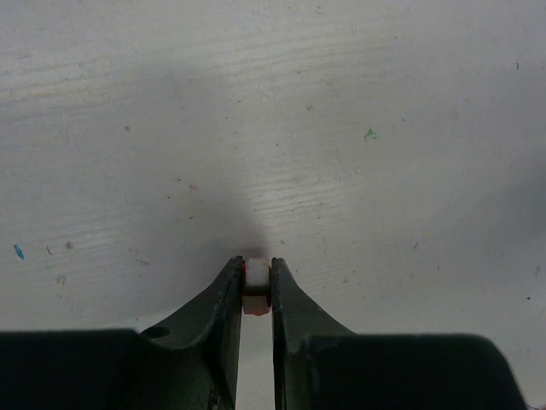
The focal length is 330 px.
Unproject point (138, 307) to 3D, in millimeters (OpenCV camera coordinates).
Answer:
(-64, 45, 152)

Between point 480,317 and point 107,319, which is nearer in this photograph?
point 107,319

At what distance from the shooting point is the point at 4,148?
0.120 m

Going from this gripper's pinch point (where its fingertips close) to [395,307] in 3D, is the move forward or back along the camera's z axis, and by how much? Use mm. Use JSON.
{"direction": "forward", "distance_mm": 43}

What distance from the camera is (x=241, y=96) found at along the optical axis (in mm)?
136

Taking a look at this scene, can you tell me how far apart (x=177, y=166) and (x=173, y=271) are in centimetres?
4.8

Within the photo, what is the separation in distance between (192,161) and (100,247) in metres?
0.053

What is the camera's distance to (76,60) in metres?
0.118

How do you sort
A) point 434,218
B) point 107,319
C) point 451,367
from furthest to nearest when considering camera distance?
point 434,218 → point 107,319 → point 451,367

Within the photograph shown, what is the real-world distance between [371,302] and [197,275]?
0.098m

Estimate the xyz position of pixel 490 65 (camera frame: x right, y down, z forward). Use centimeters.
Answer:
(10.4, -6.9, 16.0)

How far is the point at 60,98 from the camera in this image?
4.73 inches

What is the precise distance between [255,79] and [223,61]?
0.046ft

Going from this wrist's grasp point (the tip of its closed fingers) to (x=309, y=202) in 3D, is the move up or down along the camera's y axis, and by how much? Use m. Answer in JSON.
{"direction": "up", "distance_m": 0.027}

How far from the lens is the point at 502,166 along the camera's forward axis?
0.594 ft

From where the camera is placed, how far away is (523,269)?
210 millimetres

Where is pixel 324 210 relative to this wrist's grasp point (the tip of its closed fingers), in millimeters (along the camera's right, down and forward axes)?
(30, -23, 13)

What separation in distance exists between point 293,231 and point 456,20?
122 mm

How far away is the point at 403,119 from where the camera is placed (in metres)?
0.157

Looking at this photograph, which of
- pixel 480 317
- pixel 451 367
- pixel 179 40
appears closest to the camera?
pixel 451 367

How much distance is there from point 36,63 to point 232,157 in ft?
0.251

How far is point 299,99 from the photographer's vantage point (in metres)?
0.142

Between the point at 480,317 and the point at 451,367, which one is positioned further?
the point at 480,317

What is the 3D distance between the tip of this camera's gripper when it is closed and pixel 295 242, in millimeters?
23

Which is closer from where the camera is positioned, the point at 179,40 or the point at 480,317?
the point at 179,40

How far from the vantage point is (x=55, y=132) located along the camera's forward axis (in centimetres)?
12.3

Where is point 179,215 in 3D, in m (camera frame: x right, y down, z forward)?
(-0.043, 0.003, 0.144)
